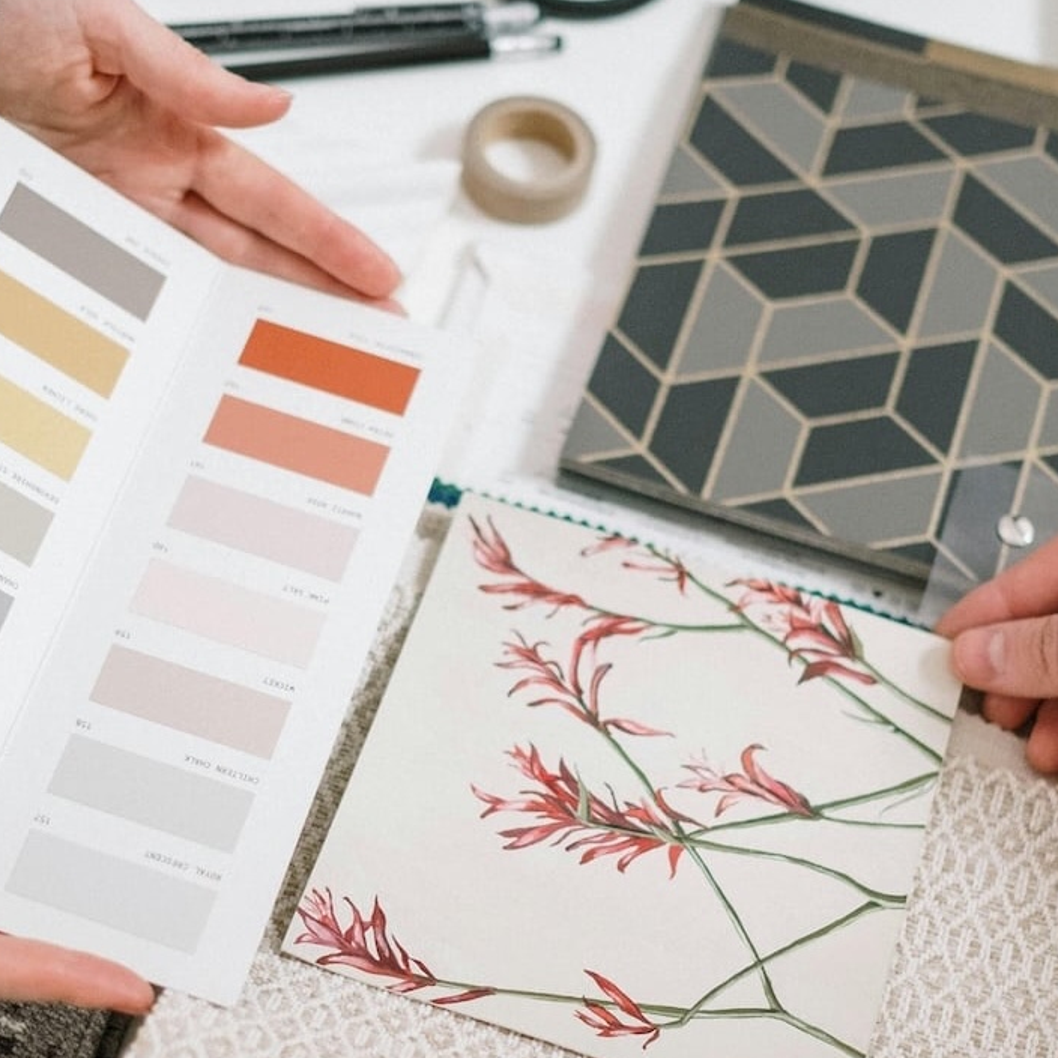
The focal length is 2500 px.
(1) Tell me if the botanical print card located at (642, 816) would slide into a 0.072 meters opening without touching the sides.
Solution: No.
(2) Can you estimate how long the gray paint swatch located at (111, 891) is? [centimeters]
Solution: 5.5
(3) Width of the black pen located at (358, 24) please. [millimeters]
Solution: 10
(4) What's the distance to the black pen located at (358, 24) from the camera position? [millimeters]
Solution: 867
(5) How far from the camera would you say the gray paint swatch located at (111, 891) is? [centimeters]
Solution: 69.3
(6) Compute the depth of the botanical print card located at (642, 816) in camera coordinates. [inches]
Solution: 28.3
